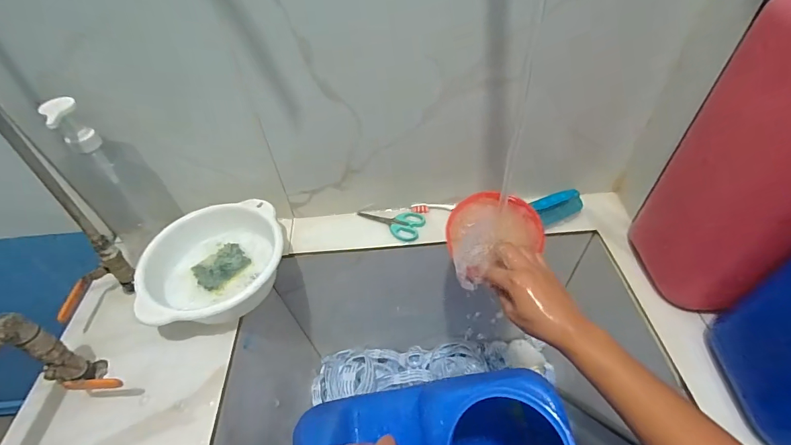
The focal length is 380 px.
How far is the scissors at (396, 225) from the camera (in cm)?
67.5
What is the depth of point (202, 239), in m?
0.54
